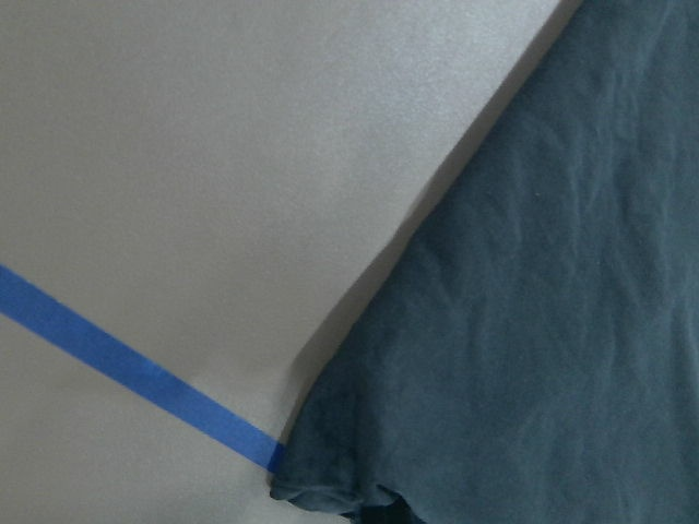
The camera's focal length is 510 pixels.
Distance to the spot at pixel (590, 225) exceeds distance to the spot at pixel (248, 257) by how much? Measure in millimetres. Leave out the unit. 57
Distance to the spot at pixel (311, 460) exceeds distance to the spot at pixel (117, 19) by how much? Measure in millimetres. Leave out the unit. 51
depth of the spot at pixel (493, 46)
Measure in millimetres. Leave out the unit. 179
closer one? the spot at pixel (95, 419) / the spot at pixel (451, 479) spot at pixel (95, 419)
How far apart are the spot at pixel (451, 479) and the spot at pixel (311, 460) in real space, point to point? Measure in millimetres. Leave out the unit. 61
